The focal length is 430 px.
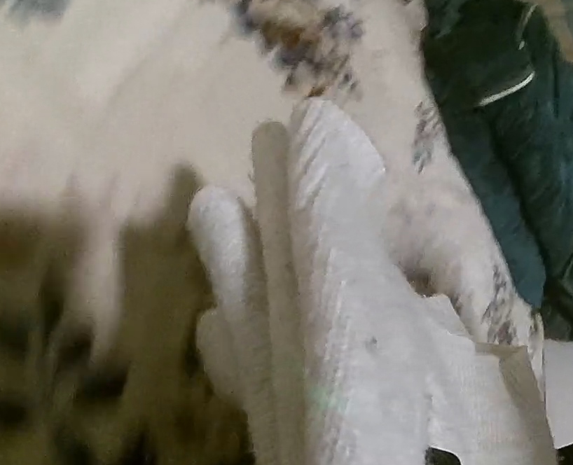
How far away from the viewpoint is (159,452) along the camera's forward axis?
169 millimetres

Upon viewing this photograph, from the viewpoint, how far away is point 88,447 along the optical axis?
0.481ft

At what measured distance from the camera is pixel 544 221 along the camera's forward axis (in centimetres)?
63.8

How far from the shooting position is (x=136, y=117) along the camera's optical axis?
0.214 m

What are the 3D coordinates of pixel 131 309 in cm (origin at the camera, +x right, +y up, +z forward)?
(-7.1, -3.2, 18.5)

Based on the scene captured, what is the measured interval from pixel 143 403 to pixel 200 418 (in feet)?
0.106

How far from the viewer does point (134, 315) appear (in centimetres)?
18.5

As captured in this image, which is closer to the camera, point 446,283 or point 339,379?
point 339,379

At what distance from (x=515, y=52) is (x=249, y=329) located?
611 mm

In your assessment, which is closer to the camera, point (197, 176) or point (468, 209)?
point (197, 176)

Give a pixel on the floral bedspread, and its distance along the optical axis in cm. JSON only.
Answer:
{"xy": [26, 108], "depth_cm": 16.2}

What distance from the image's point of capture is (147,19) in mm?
236

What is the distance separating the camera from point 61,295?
16.1 cm

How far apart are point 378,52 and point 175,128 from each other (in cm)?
33.4

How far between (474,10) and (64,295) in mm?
713

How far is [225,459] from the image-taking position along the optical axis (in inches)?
7.56

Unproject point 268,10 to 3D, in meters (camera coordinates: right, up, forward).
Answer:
(-0.021, 0.198, 0.344)

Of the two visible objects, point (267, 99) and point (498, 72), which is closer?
point (267, 99)

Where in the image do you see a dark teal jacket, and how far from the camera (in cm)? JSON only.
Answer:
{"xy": [546, 164], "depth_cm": 59.7}
